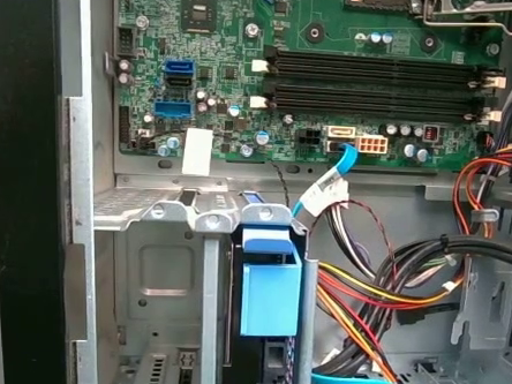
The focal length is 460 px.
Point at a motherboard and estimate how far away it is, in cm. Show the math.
Pixel: (298, 52)
Edge pixels: (115, 50), (497, 59)
Size in pixels = √((497 − 115)² + (59 − 50)²) = 382 px
Real size ≈ 24.4 cm
Distance = focal length × real size ÷ size in pixels = 460 × 24.4 ÷ 382 = 29.4 cm
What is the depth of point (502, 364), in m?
0.289
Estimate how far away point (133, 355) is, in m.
0.319
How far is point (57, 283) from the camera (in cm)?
13.7
